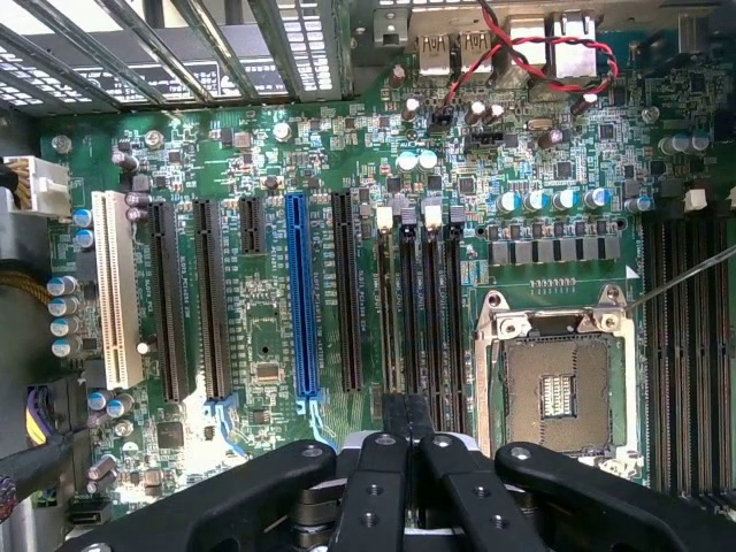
10 centimeters: is the bare CPU socket located at (558,392) farther than that from the camera? Write 1 for yes and 0 for no. 1
Tell me the distance from the viewpoint to the spot at (358,202). In centimetres, please. 20.9
depth of the spot at (167,282)
In centimetres, please. 20.0
How far do you reckon the bare CPU socket located at (558,392) is from the spot at (358,202) (centimetres)? 12.9
Identify whichever of the spot at (725,240) and the spot at (690,519) lies farther from the camera. spot at (725,240)
